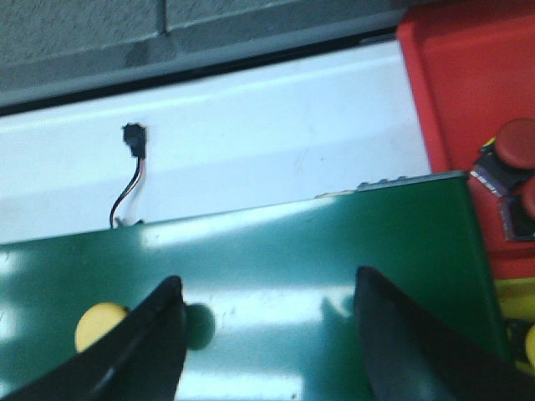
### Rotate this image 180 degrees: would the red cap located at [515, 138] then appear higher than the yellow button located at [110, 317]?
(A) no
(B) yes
A

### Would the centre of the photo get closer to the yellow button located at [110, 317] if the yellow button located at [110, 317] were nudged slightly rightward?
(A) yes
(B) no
A

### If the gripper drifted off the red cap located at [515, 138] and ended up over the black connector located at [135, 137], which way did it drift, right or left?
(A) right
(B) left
B

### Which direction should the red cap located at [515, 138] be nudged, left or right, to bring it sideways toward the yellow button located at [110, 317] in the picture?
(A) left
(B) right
A

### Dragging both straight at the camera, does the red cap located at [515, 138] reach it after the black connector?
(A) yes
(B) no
B

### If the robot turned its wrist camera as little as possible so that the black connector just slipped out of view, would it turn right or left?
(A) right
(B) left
A

